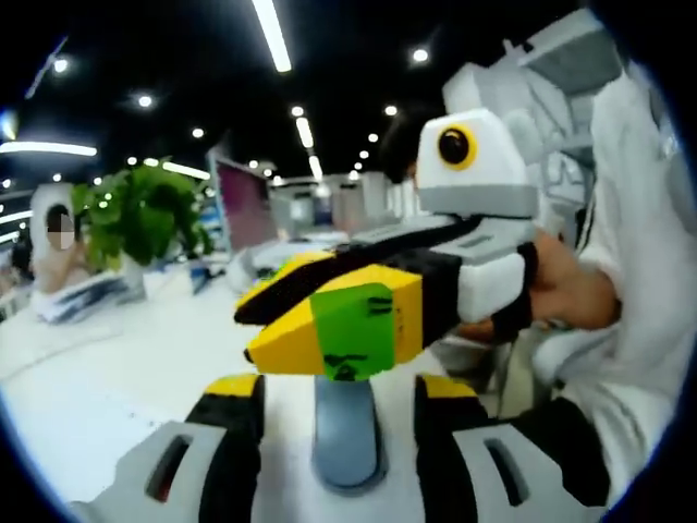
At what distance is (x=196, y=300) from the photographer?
308 mm

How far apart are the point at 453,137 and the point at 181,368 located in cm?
25.6

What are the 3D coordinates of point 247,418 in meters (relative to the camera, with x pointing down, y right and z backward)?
(0.054, -0.037, -0.066)

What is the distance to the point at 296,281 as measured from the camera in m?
0.098

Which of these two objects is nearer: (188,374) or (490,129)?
(490,129)

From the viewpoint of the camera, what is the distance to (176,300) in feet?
1.004

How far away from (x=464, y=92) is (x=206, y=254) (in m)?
3.000

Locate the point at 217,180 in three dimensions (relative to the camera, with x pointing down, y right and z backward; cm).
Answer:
(-18.4, -27.2, -39.7)

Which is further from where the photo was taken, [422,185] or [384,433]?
[422,185]

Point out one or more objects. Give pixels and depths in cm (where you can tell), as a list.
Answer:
- seated person (61, 262)
- monitor (245, 202): 53.1 cm
- green plant (142, 213)
- wide white table (98, 382)

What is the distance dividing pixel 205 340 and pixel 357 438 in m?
0.194

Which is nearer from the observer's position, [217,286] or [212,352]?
[212,352]

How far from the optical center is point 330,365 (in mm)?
53

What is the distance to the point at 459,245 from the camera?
0.263 ft

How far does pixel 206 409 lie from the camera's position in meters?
0.065

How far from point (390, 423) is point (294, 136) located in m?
5.175

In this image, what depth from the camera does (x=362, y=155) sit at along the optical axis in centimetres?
533.9

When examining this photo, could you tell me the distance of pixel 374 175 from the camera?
5610 millimetres
